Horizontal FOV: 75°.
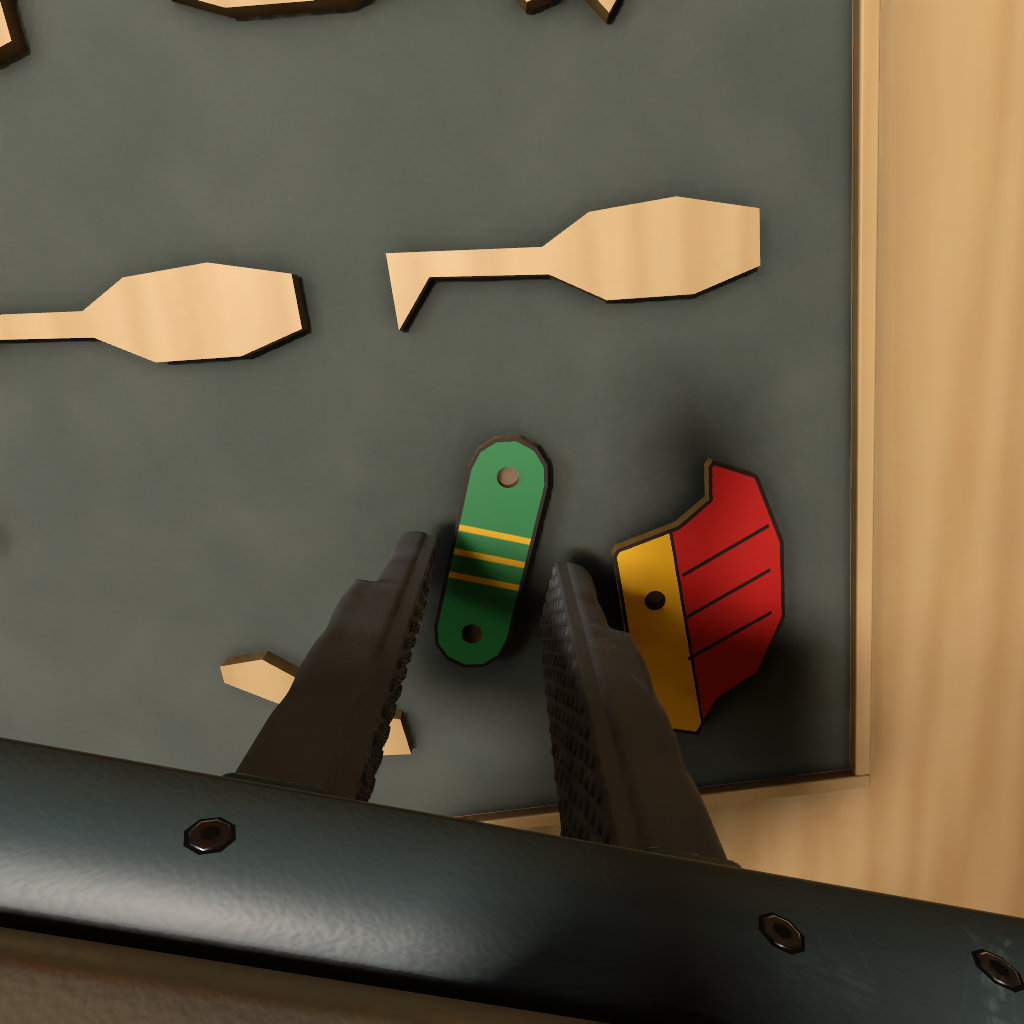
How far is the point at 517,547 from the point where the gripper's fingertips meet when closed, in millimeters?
22

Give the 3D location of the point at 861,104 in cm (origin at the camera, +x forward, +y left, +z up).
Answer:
(19.7, -10.4, 12.1)

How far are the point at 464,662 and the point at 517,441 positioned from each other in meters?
0.08

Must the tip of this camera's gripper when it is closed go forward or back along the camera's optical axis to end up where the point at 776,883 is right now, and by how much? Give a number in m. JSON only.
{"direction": "back", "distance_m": 0.132}

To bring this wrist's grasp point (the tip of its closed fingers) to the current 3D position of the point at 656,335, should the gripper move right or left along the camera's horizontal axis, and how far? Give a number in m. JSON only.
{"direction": "right", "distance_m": 0.055}

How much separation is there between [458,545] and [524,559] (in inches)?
0.90

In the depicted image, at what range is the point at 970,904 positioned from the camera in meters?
0.29

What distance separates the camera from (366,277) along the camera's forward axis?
213 mm

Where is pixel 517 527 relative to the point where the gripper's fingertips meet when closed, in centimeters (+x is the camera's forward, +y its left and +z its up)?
(1.6, -0.9, 1.7)

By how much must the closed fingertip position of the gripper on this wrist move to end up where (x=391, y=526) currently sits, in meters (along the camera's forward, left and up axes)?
(0.028, 0.036, 0.017)

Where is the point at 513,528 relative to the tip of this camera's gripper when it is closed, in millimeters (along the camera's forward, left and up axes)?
(16, -8, 17)

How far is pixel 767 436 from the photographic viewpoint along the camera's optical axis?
22.8 centimetres

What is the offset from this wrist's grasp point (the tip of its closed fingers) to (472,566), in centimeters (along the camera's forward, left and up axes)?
(1.9, 0.6, 0.4)

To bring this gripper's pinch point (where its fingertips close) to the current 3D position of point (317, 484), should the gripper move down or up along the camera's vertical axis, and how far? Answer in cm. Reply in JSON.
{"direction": "up", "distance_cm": 3.2}

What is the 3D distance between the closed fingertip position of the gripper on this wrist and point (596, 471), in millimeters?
57

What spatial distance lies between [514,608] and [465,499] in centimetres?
4.2

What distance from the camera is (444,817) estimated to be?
74 mm

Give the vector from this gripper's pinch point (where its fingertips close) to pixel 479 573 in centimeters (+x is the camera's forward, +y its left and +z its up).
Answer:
(2.0, 0.4, 0.1)

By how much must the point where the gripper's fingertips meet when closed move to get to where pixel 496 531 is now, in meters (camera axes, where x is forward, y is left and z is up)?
(0.016, -0.002, 0.016)

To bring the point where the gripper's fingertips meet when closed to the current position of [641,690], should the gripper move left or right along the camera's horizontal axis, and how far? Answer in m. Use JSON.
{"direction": "right", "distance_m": 0.033}
